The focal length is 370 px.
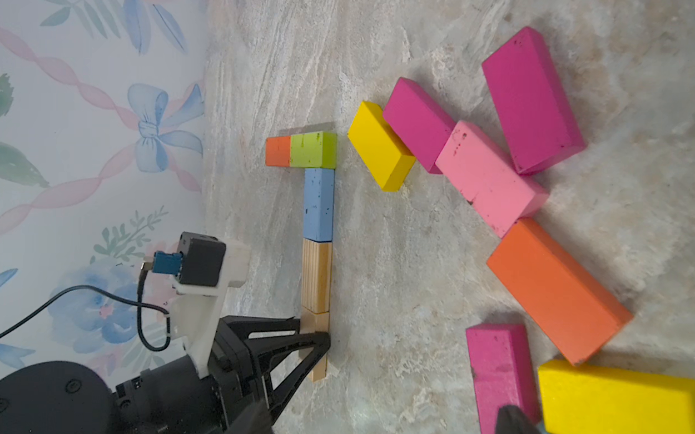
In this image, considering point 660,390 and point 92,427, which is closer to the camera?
point 660,390

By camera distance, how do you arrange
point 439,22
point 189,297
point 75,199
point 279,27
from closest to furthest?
point 439,22
point 189,297
point 279,27
point 75,199

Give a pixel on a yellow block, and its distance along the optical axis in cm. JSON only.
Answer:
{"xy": [623, 415], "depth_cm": 13.7}

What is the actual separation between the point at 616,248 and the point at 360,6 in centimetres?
25.7

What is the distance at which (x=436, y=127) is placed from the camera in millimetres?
219

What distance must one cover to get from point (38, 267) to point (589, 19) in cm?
78.4

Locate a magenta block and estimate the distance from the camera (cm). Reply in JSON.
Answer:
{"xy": [500, 377], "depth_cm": 18.3}

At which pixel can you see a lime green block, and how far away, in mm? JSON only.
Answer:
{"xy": [312, 150], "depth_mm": 343}

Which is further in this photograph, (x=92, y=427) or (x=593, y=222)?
(x=92, y=427)

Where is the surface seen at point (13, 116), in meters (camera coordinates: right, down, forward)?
(-0.490, -0.140, 0.612)

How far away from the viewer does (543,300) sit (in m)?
0.164

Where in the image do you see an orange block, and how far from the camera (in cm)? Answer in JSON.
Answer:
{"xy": [279, 150], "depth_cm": 40.0}

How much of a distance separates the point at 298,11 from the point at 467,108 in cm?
25.2

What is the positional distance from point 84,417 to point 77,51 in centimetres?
62.6

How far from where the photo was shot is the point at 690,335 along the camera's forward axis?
130 mm

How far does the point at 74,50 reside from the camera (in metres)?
0.640

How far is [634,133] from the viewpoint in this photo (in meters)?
0.145

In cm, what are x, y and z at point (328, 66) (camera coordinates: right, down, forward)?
(-1.6, -12.9, 34.7)

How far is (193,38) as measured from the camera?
0.722 metres

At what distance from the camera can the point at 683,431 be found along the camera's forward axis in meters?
0.122

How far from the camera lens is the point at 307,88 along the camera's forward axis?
37.9 centimetres
